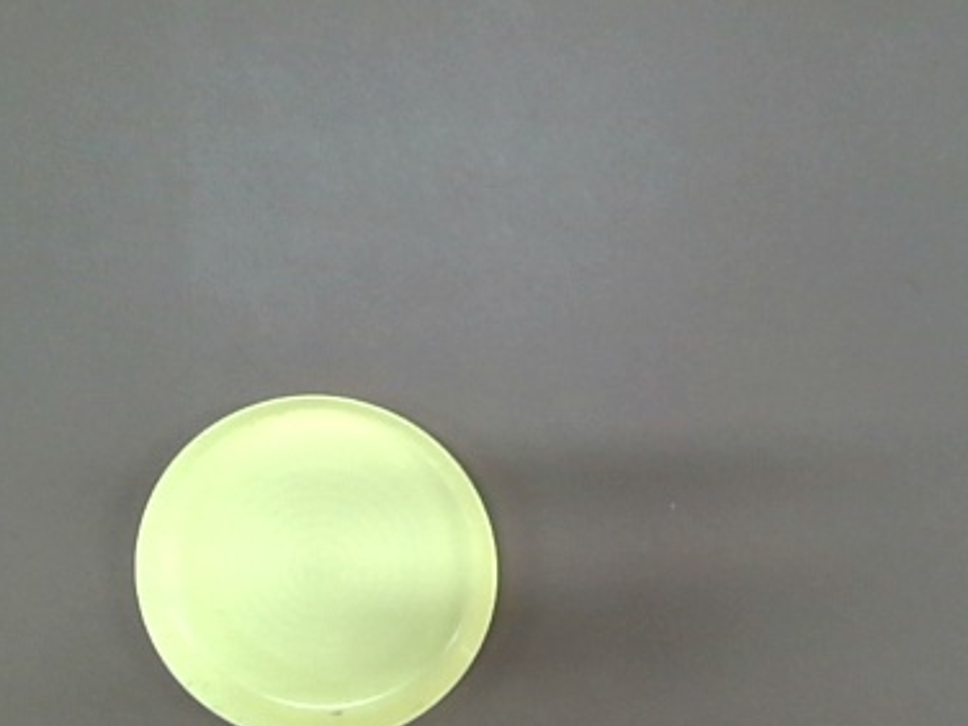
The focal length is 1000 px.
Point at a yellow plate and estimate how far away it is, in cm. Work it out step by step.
Location: (317, 557)
Edges: (135, 570), (495, 570)
Size in pixels = 495 - 135 = 360 px
Real size ~ 18.6 cm
Distance from the camera = focal length * real size / size in pixels = 1000 * 18.6 / 360 = 51.7 cm
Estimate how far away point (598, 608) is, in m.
0.537
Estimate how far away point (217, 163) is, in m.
0.498
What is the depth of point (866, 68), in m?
0.499
